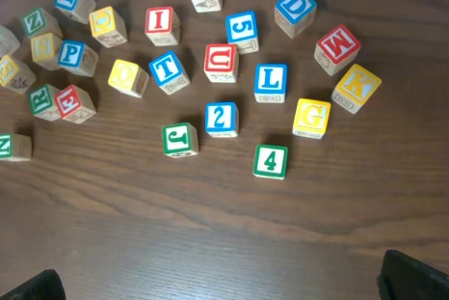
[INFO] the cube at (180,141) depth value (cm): 32.2
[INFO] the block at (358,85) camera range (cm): 28.9
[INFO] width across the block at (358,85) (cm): 3.1
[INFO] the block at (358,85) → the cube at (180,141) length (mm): 179
